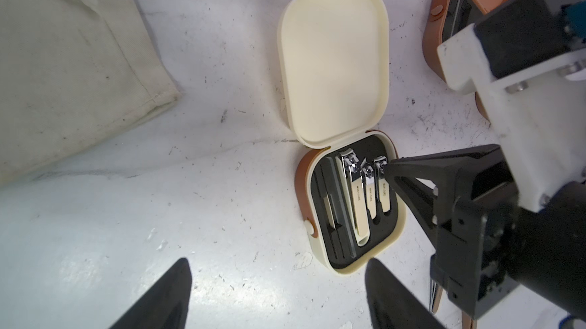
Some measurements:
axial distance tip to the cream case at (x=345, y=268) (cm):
7.3
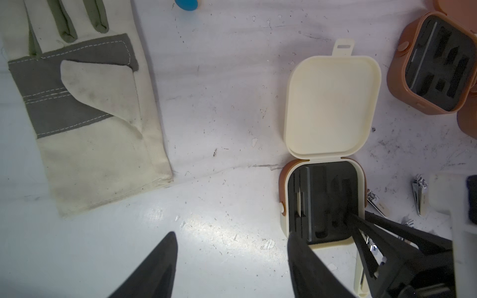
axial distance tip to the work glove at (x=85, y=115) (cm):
12.0
